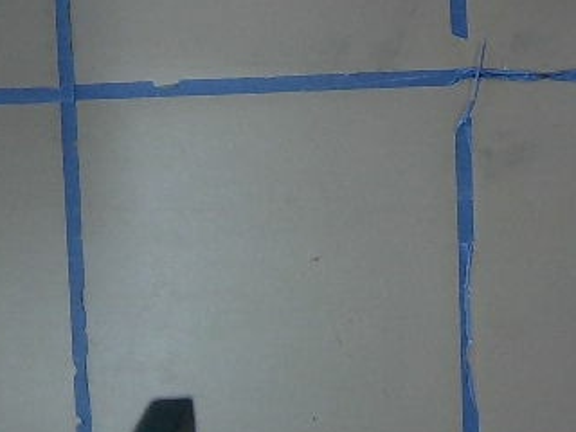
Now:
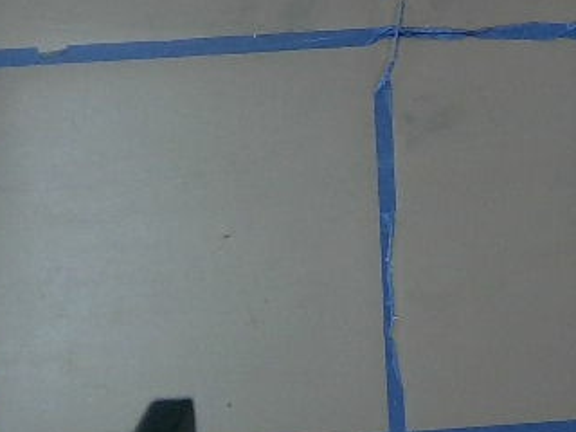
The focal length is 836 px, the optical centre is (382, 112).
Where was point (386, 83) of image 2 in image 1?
[466, 120]
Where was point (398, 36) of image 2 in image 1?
[479, 77]
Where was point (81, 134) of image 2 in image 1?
[189, 160]
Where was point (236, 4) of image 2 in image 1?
[331, 45]
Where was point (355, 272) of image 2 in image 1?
[434, 297]
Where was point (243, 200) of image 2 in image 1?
[332, 226]
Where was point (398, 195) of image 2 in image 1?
[476, 225]
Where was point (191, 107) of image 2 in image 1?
[288, 138]
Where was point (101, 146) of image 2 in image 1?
[206, 172]
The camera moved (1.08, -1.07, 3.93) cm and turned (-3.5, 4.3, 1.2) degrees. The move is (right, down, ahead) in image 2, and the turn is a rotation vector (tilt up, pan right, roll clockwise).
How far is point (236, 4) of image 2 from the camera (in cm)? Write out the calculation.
Match in image 1: (331, 45)
Lens distortion: small
With the camera's turn undone = (331, 45) rotated by (3.5, -4.3, -1.2) degrees = (265, -6)
Parallax in x = 265 - 236 = 29 px
Pixels from centre = 265 - 382 = -117 px
Depth = (focal length * move right - pixels from centre * move ahead) / parallax = (836 * 1.08 - (-117) * 3.93) / 29 = (902.88 - (-459.81)) / 29 = 1362.69 / 29 = 47.0 cm
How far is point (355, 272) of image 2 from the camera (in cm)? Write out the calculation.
Match in image 1: (434, 297)
Lens distortion: small
With the camera's turn undone = (434, 297) rotated by (3.5, -4.3, -1.2) degrees = (374, 243)
Parallax in y = 243 - 272 = -29 px
Pixels from centre = 243 - 112 = 131 px
Depth = (focal length * move down - pixels from centre * move ahead) / parallax = (836 * (-1.07) - 131 * 3.93) / (-29) = (-894.52 - 514.83) / (-29) = -1409.35 / (-29) = 48.6 cm
